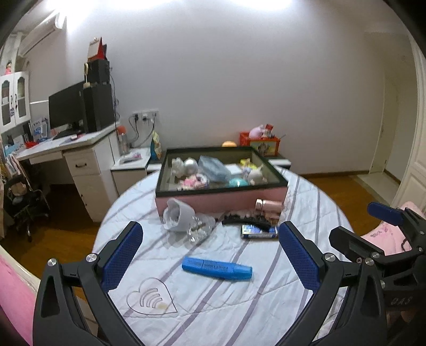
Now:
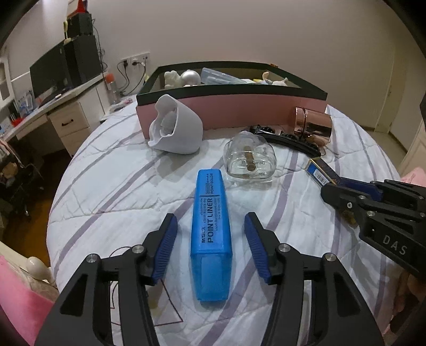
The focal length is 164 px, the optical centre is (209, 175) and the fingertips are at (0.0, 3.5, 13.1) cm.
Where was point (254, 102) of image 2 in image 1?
[230, 197]
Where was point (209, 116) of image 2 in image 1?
[200, 205]
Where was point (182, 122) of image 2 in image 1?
[183, 216]
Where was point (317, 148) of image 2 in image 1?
[270, 223]
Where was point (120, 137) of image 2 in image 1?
[142, 212]
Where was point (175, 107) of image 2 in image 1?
[179, 206]
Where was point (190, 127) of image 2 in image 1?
[187, 217]
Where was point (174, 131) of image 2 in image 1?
[178, 221]
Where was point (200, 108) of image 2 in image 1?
[194, 201]
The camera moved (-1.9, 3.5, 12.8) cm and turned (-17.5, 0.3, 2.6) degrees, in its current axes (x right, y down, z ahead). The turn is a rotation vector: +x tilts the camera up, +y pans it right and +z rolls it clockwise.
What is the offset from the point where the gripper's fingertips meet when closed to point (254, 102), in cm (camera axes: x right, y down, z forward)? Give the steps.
Same point in image 1: (230, 197)
Lens distortion: too large to triangulate
Depth by eye ≈ 18.3 cm
Right of the camera ≈ 5.6 cm
Down from the camera ≈ -9.0 cm
From the fingertips = (right, down, depth) - fingertips = (5.6, -9.0, 18.3) - (0.0, 3.5, 13.1) = (5.6, -12.5, 5.2) cm
Is that point where the fingertips would close? no
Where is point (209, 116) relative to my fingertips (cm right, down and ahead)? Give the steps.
Same point in image 1: (200, 205)
Lens distortion: too large to triangulate
Depth by eye ≈ 18.9 cm
Right of the camera ≈ 0.1 cm
Down from the camera ≈ -7.1 cm
From the fingertips = (right, down, depth) - fingertips = (0.1, -7.1, 18.9) - (0.0, 3.5, 13.1) = (0.1, -10.6, 5.8) cm
Is that point where the fingertips would close? no
